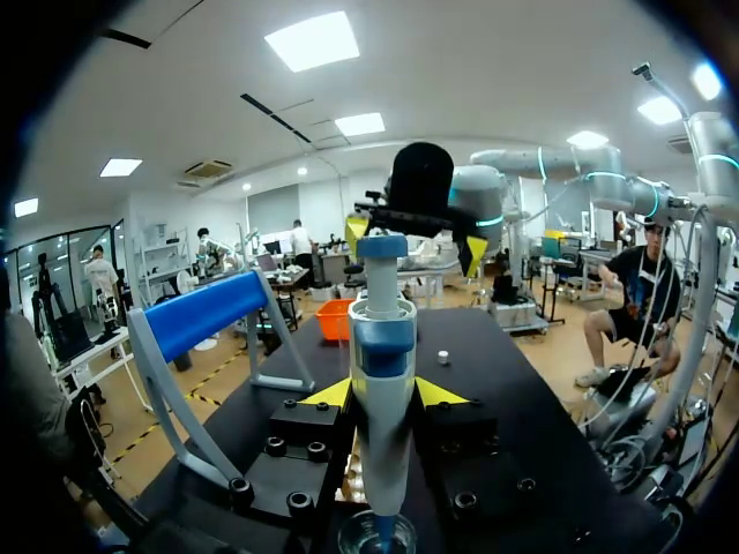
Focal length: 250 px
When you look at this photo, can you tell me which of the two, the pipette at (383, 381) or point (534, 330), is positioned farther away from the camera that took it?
point (534, 330)

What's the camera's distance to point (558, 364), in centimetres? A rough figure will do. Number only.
157

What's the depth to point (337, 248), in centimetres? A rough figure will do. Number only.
460

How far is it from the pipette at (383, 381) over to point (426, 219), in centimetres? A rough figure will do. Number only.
20

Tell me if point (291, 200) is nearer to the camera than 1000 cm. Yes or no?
yes

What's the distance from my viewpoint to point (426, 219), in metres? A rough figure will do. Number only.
0.26

